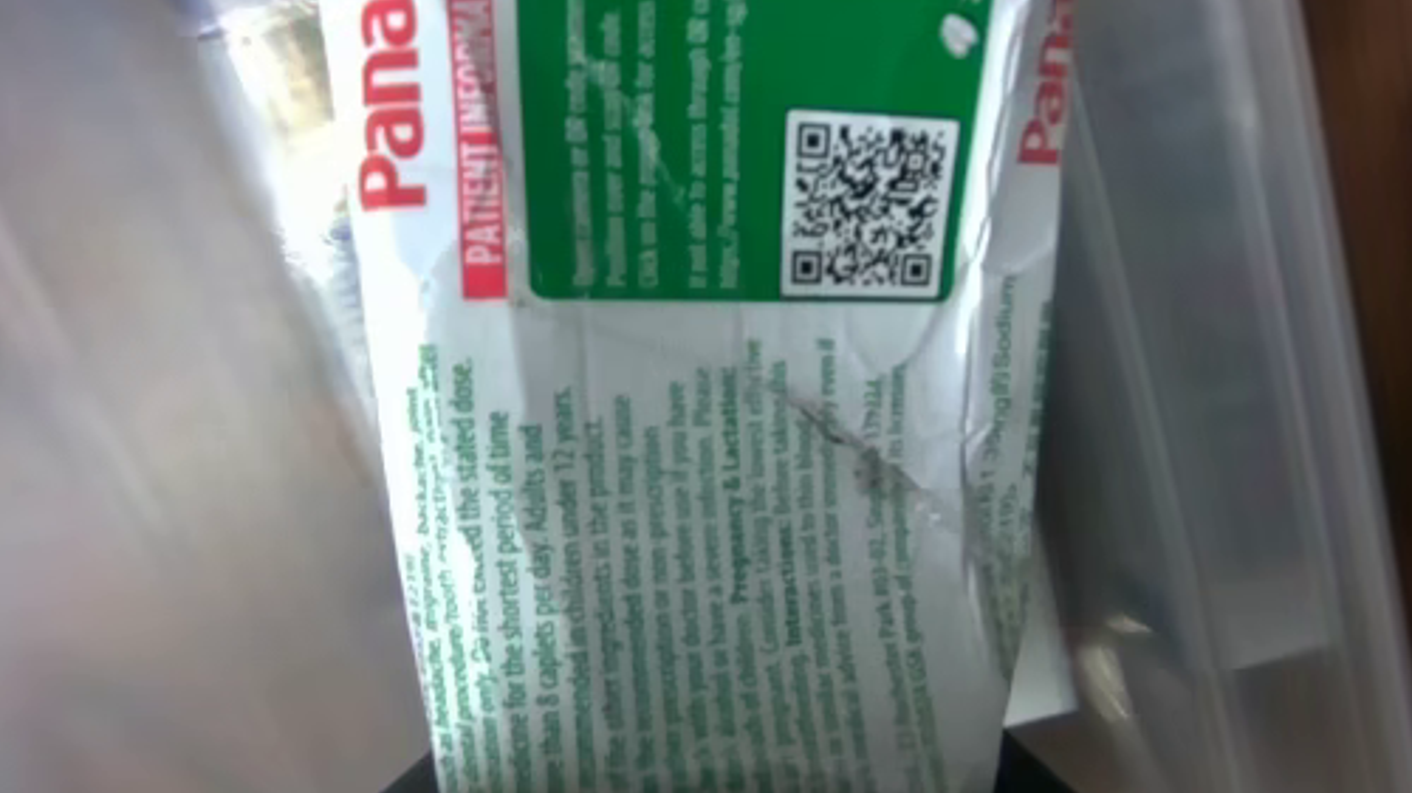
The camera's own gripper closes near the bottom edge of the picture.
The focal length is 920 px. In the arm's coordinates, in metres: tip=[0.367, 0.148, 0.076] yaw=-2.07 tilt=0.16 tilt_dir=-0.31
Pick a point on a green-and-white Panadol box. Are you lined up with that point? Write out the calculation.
Green-and-white Panadol box: pixel (715, 650)
Going straight down, the gripper lands at: (729, 786)
Gap right in the image: about 0.000 m
Gap up in the image: about 0.026 m
Image right, in the arm's axes = (cos(yaw), sin(yaw)) = (cos(-2.07), sin(-2.07)) = (-0.479, -0.878)
Image up, in the arm's axes = (-sin(yaw), cos(yaw)) = (0.878, -0.479)
Move = gap right * image right + gap up * image up = 0.000 * (-0.479, -0.878) + 0.026 * (0.878, -0.479) = (0.023, -0.012) m
New position = tip + move = (0.367, 0.148) + (0.023, -0.012) = (0.390, 0.136) m
Distance to move = sqrt(0.023^2 + (-0.012)^2) = 0.026 m
Lined up (within 0.02 m)? 0.026 >= 0.02, so no
